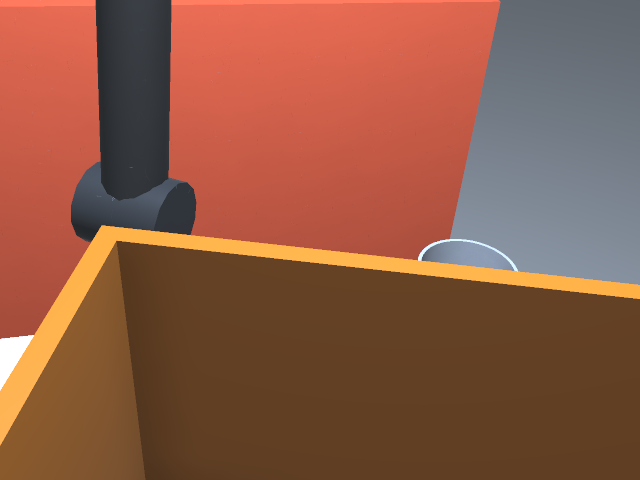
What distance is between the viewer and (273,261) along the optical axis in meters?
0.378

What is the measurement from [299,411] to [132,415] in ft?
0.347

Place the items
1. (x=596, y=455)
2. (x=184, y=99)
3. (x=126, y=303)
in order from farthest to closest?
1. (x=184, y=99)
2. (x=596, y=455)
3. (x=126, y=303)

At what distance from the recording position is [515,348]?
0.398m

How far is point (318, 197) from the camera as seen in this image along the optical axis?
36.10 inches

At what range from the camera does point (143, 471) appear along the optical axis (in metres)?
0.493

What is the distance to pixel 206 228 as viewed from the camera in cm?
90.2

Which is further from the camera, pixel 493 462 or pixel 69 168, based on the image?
pixel 69 168

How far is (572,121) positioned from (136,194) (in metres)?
2.707

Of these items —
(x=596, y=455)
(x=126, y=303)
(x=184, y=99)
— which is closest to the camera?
(x=126, y=303)

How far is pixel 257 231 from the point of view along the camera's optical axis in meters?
0.925

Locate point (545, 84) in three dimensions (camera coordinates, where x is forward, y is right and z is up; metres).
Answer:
(3.198, 1.014, 0.699)

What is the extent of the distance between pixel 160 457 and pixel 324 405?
0.423 feet

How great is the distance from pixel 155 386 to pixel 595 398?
0.869ft

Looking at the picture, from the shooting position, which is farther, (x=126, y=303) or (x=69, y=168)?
(x=69, y=168)

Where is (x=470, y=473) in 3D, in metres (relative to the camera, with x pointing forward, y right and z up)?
(0.464, 0.098, -0.152)

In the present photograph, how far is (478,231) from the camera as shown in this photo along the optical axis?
219.7 centimetres

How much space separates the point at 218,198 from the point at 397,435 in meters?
0.497

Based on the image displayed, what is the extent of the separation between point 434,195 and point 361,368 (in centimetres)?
57.6

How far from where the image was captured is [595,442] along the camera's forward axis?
1.429 ft

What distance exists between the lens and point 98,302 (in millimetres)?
363

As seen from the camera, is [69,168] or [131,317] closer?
[131,317]

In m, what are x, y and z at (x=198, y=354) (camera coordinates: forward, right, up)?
(0.424, -0.072, -0.068)
